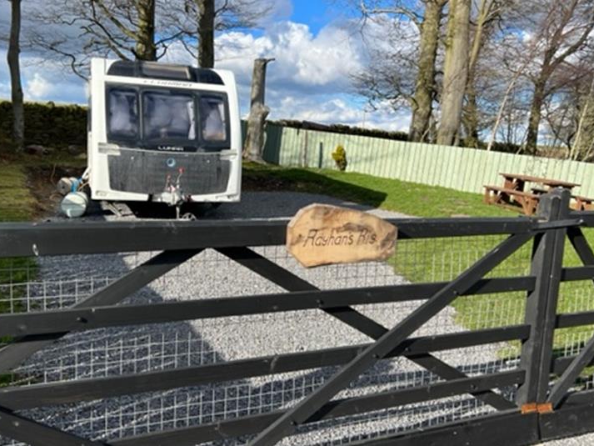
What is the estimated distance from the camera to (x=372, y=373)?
13.5 ft

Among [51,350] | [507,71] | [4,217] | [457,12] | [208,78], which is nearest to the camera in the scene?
[51,350]

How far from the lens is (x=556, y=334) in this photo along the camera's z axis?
16.7 ft

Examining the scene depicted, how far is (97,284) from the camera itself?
538cm

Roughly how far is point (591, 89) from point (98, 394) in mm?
20846

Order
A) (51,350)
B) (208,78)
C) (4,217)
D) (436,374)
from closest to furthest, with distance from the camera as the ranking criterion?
(436,374), (51,350), (4,217), (208,78)

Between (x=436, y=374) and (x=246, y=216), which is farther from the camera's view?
(x=246, y=216)

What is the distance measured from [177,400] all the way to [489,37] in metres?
21.4

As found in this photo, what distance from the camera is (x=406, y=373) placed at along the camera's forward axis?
416 cm

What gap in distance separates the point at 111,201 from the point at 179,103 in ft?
6.64

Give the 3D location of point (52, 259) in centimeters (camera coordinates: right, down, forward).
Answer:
(-268, 40, 593)

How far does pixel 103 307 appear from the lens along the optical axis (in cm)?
217

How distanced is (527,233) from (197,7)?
16.5 metres

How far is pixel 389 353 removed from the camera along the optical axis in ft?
9.08

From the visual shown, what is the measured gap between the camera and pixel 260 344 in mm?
4570

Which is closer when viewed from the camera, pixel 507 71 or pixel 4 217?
pixel 4 217

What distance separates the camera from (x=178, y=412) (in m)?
3.33

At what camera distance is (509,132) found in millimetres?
23428

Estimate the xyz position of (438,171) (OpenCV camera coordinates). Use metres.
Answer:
(4.24, -1.55, 16.73)

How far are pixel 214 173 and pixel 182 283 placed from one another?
3.62 metres

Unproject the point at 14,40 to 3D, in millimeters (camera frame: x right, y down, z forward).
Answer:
(-9097, -5875, 17451)

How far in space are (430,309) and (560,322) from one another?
3.25ft
